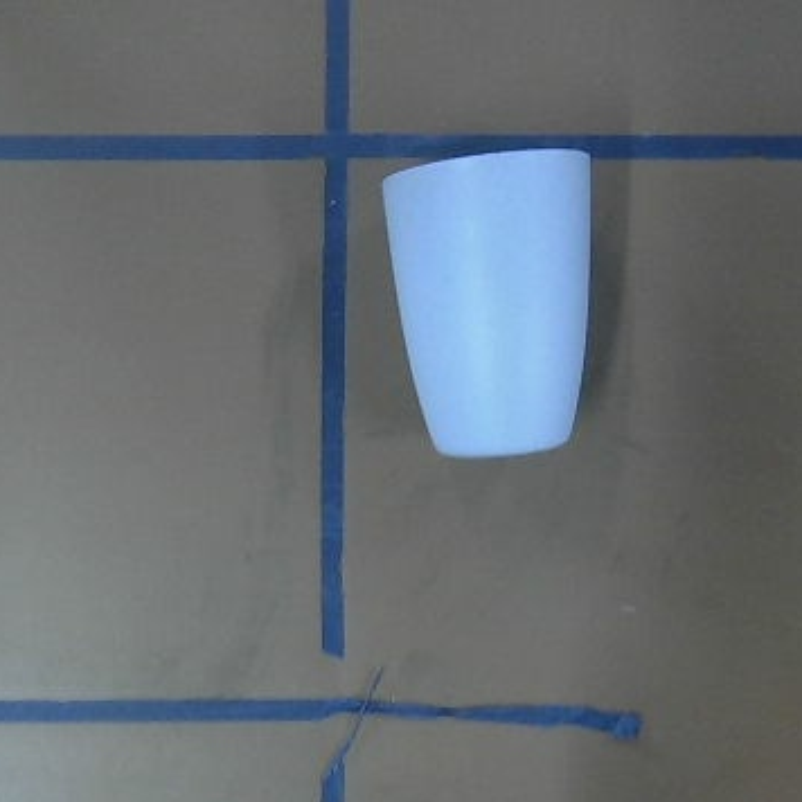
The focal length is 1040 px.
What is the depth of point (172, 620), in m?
0.456
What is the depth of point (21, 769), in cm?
46.2
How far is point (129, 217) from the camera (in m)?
0.437
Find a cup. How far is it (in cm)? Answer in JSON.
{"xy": [487, 230], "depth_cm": 37.6}
